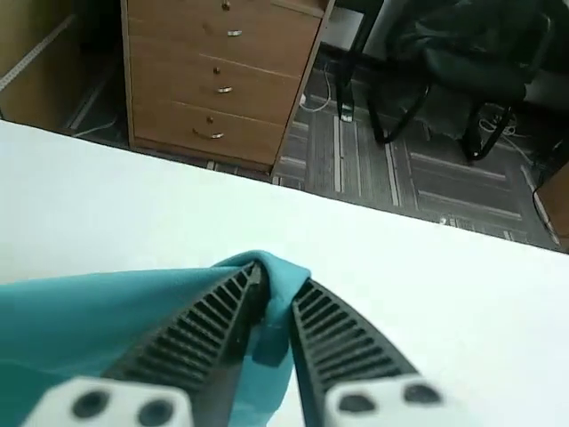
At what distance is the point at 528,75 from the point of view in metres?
1.611

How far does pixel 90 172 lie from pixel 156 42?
84.2 centimetres

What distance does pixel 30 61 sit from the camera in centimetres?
119.0

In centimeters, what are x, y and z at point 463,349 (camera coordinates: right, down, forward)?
(16.3, 12.9, 38.5)

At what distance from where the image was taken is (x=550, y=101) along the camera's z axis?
2087mm

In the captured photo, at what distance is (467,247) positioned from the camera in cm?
47.1

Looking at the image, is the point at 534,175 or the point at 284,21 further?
the point at 534,175

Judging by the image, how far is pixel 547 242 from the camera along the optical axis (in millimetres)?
1601

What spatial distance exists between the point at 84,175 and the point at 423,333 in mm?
370

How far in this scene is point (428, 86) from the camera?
157.0 cm

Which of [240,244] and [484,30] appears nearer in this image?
[240,244]

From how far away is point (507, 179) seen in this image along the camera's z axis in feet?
5.943

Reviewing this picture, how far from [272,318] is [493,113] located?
2.135 meters

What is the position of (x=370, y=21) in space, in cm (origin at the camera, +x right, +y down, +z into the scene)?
(32.7, -81.5, 170.9)

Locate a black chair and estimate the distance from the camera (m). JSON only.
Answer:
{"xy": [462, 53], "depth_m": 1.608}

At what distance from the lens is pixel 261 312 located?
124 millimetres

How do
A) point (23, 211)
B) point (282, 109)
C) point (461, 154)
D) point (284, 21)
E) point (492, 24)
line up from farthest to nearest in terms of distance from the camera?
point (461, 154)
point (492, 24)
point (282, 109)
point (284, 21)
point (23, 211)

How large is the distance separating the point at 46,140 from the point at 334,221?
318 mm

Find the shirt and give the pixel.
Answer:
[108, 311]
